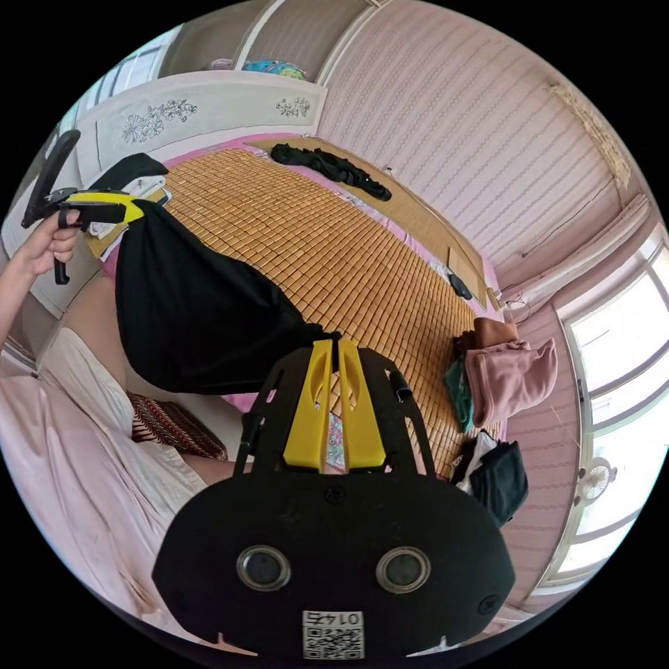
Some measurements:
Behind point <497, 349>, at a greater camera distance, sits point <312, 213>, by 19 cm.
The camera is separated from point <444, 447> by 57 cm.
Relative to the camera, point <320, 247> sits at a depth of 69 cm.
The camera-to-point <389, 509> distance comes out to 4 cm.
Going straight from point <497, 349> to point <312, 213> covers 93 cm.
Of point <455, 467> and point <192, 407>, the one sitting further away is point <192, 407>.
